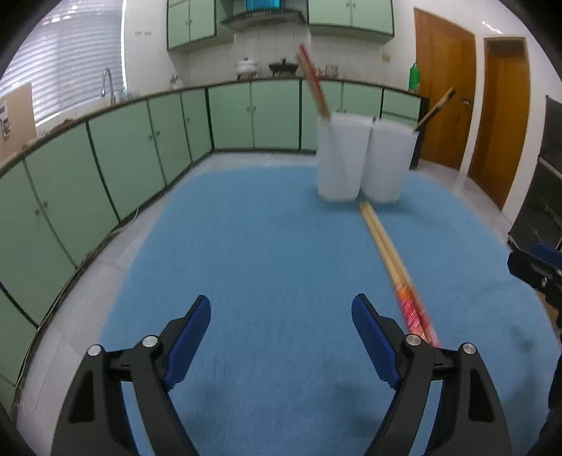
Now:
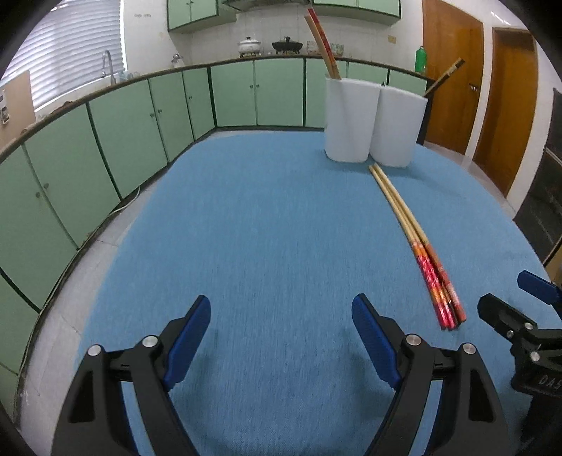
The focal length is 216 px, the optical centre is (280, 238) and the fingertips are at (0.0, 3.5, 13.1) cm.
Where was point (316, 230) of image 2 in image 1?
[304, 274]
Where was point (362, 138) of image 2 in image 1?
[353, 177]
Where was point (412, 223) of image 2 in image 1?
[397, 266]
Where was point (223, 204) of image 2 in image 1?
[218, 240]
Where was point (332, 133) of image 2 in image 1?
[323, 172]
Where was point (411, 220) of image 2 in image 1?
[396, 262]
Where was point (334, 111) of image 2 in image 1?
[325, 151]
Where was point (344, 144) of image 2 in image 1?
[335, 182]
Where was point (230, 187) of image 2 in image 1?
[224, 227]
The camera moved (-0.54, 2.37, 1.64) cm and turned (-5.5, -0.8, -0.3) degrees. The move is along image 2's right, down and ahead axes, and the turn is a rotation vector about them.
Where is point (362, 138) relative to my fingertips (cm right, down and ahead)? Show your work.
In image 1: (353, 177)
Lens distortion: too large to triangulate
Estimated depth ≈ 26.5 cm
Right of the camera ≈ 11.5 cm
Down from the camera ≈ -14.1 cm
Offset = (right, down, depth) - fingertips = (11.5, -14.1, 26.5) - (0.0, 3.5, 13.1) = (11.5, -17.6, 13.4) cm
Between the fingers? no
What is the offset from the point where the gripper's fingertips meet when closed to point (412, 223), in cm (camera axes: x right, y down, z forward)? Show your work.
In image 1: (397, 266)
Lens distortion: too large to triangulate
Estimated depth ≈ 19.0 cm
Right of the camera ≈ 13.4 cm
Down from the camera ≈ -1.6 cm
Offset = (right, down, depth) - fingertips = (13.4, -1.6, 19.0) - (0.0, 3.5, 13.1) = (13.4, -5.1, 5.9) cm
Between the fingers? no
